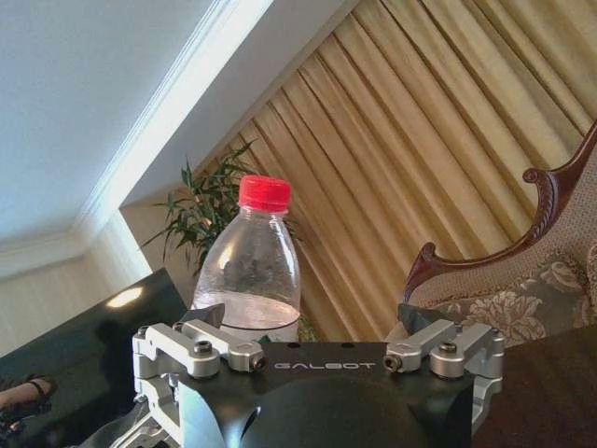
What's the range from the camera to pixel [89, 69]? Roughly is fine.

179 cm

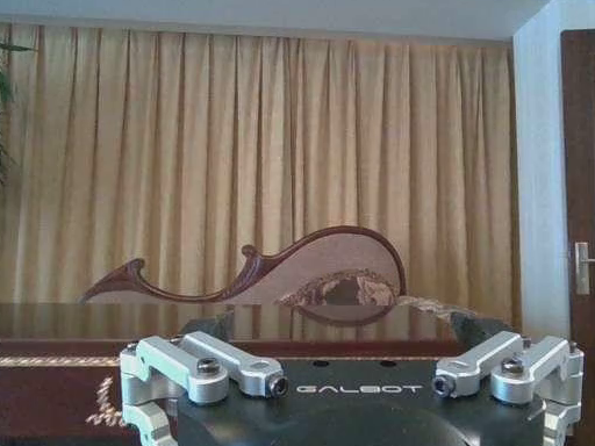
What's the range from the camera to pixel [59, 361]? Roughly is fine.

73 cm

